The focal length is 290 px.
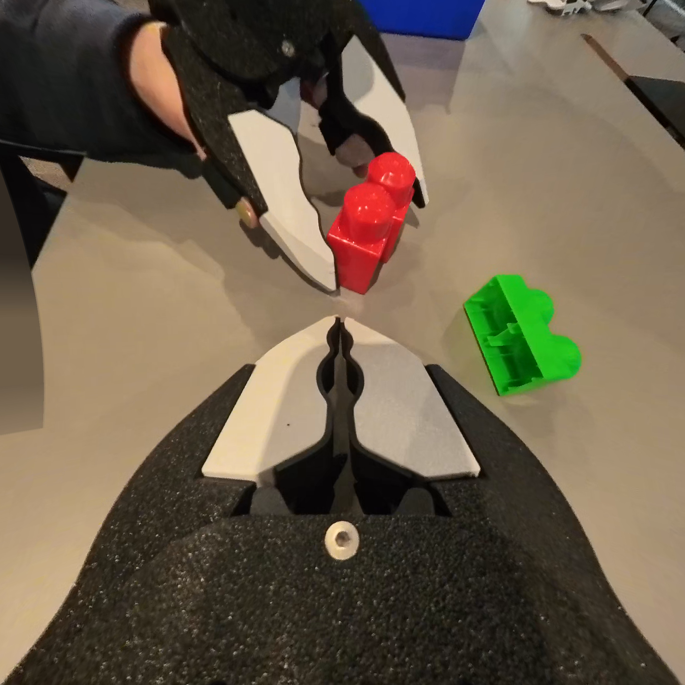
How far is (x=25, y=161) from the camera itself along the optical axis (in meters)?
0.413

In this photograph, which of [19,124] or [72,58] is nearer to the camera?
[72,58]

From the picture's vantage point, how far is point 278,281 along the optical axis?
186 mm

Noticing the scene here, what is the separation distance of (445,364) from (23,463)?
21.5 cm

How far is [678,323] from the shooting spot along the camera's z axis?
209 millimetres

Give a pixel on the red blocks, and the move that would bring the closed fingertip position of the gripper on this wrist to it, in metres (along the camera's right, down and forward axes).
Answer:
(367, 229), offset (0.013, -0.047, 0.003)

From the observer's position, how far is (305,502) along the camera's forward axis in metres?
0.136

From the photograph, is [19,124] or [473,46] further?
[473,46]

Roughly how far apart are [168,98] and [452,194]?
0.674 feet

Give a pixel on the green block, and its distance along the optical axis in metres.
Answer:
[519,333], 0.158 metres

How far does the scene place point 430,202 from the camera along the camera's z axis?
235mm

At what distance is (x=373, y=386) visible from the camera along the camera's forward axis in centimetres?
8.6

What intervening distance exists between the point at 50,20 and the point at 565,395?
0.363m

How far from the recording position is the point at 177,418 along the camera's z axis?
14.5cm

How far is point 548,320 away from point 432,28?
424 mm

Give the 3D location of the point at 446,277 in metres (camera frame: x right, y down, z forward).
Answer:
(0.074, -0.046, 0.204)

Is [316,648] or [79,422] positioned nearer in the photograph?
[316,648]

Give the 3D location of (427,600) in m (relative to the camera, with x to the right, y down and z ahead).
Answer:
(0.012, 0.038, 0.042)

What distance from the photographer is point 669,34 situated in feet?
8.651
